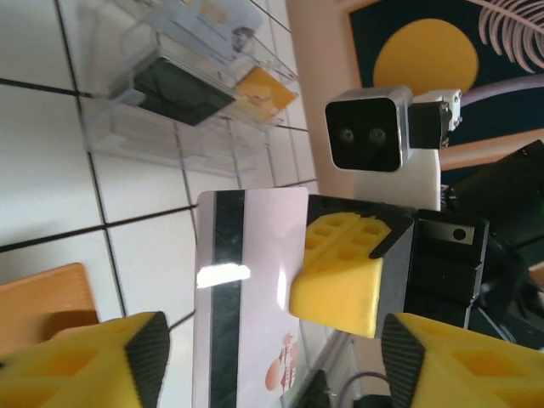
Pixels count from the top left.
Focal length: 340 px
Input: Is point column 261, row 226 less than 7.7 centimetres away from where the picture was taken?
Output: No.
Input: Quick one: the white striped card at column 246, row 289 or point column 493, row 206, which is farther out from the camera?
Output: point column 493, row 206
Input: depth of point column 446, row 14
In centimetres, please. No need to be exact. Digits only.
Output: 61
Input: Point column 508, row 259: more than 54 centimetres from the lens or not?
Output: No.
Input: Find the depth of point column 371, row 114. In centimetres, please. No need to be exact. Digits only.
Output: 17
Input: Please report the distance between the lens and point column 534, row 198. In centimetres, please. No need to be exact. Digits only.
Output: 21
